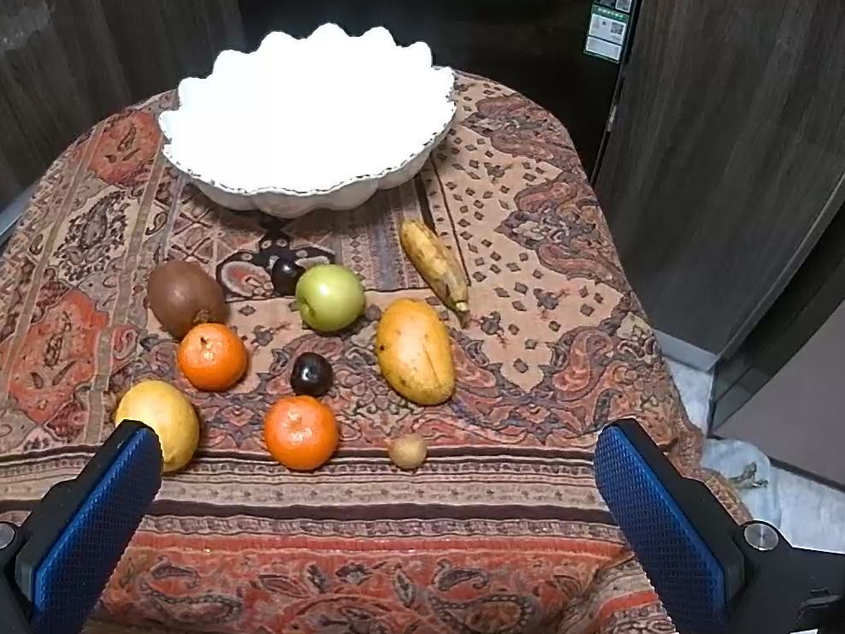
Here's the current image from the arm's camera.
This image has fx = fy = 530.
Moving straight from the camera at a steady speed, which of the green apple or the built-in dishwasher would be reached later?
The built-in dishwasher

Pulled directly away from the camera, would the mango lead the way ahead of the built-in dishwasher?
No

To get the brown kiwi sliding away from the built-in dishwasher, which side of it do I hit, right or left, camera view?
Right

Does moving the brown kiwi to the image centre require decreasing its x-coordinate?
No

